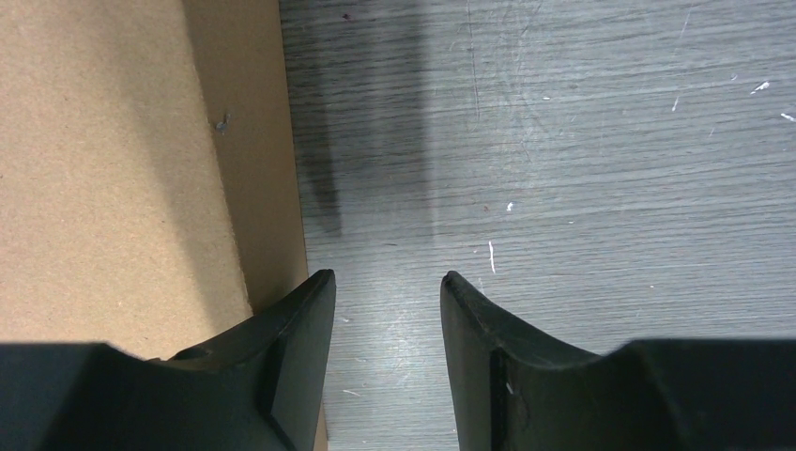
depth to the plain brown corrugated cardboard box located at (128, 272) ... 10.0 cm
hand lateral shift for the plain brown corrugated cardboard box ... Left: 6.3 cm
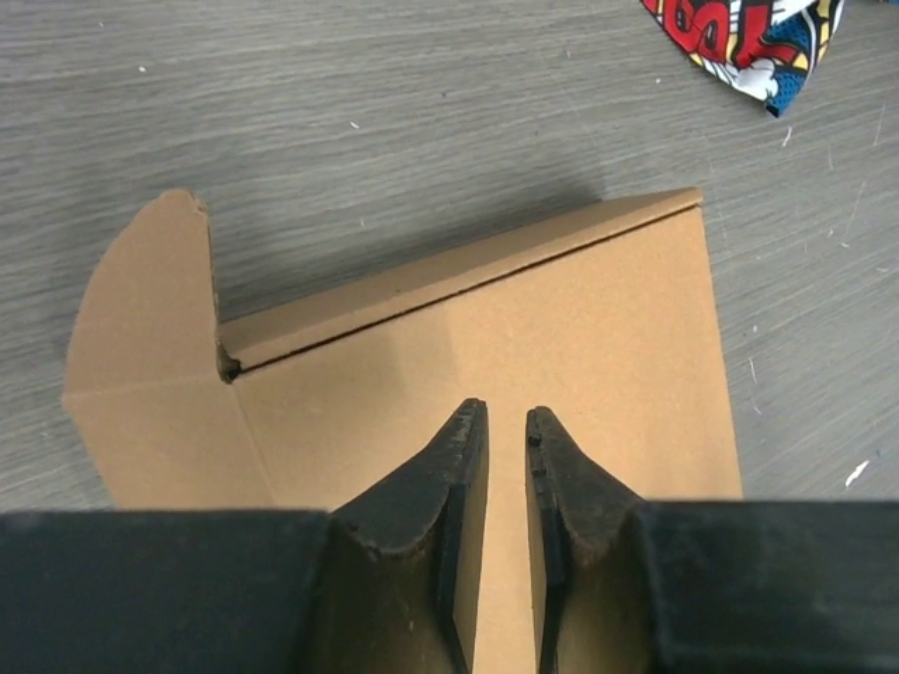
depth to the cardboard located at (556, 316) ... 20.8 cm
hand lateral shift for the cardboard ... Right: 1.7 cm
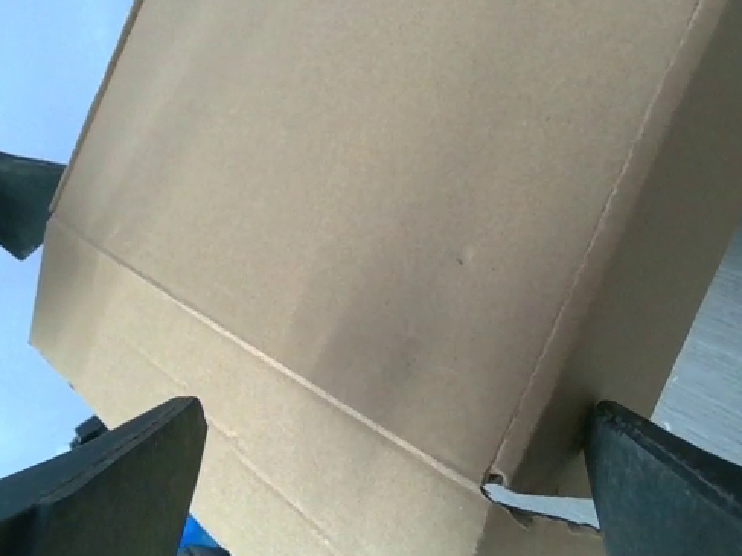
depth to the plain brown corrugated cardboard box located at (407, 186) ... 15.8 cm
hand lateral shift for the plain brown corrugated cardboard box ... Right: 0.5 cm
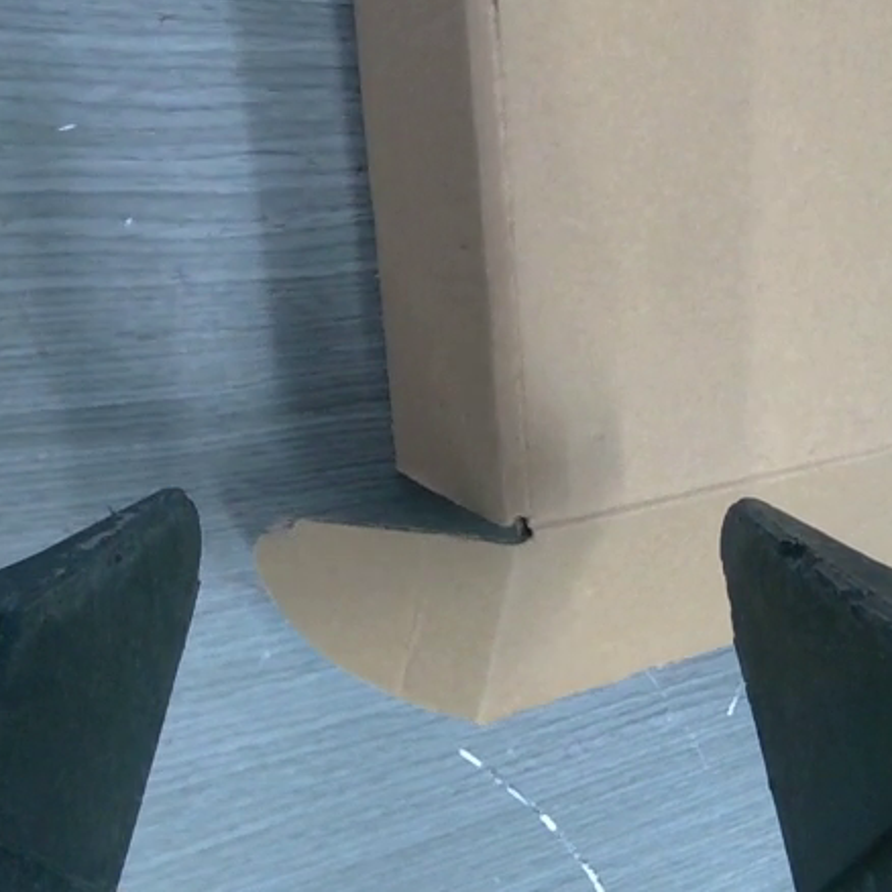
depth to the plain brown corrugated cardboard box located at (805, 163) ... 19.0 cm
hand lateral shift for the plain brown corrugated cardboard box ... Right: 7.5 cm
